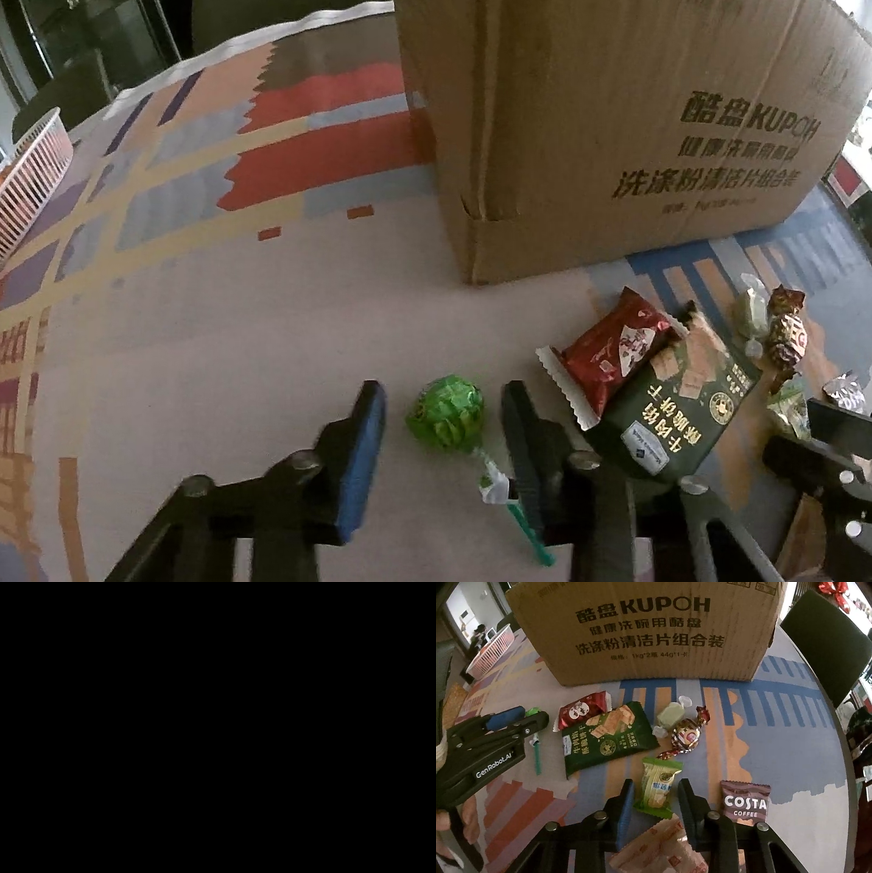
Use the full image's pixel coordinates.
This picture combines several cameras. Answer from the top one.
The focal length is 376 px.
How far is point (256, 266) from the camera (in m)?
0.169
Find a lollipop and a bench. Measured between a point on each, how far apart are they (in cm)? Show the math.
Lollipop: at (447, 421), depth ≈ 10.8 cm
Bench: at (216, 308), depth ≈ 15.8 cm
Difference across the image ≈ 11.5 cm
Depth difference = 15.8 - 10.8 = 5.0 cm
Distance = √(difference across the image² + depth difference²) = √(11.5² + 5.0²) = 12.5 cm
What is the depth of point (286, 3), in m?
0.434
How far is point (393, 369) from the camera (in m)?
0.141
